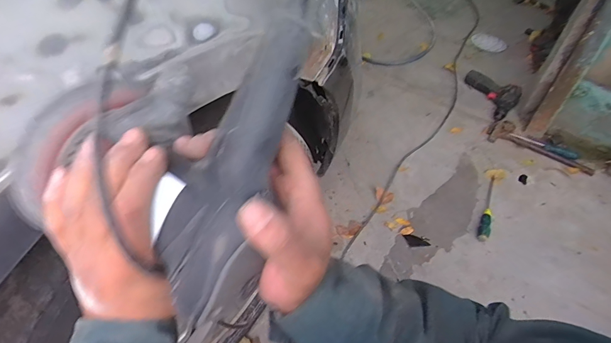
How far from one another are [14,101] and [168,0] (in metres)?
0.152

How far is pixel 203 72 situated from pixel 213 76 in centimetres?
1.2

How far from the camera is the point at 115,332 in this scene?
266mm

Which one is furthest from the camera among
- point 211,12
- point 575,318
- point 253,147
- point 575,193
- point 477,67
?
point 477,67

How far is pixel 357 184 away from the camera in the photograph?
1.141 metres

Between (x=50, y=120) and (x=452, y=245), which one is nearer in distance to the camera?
(x=50, y=120)

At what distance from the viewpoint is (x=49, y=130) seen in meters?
0.261

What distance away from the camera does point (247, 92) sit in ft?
0.803

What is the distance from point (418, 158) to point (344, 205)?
38.3 centimetres

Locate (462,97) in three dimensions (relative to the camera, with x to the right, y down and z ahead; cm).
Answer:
(58.1, -27.4, 135.1)

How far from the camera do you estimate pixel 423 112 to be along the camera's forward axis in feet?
4.292

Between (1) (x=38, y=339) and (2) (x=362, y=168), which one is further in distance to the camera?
(2) (x=362, y=168)

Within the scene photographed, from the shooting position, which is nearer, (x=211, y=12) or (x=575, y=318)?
(x=211, y=12)

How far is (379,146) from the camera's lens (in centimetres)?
119.5

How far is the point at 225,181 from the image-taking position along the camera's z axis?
0.242 m

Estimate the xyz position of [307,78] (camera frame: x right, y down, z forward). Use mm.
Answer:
(2, -135, 532)

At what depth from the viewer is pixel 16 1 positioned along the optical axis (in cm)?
26.0

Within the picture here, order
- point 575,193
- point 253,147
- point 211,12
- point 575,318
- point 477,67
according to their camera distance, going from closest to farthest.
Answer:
point 253,147, point 211,12, point 575,318, point 575,193, point 477,67

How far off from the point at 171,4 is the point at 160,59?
5.5cm

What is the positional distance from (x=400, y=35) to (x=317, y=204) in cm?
141.5

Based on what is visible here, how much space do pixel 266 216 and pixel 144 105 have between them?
13.8 centimetres

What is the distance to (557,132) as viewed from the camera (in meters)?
1.188

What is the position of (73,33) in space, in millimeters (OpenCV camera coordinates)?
(-177, -105, 278)
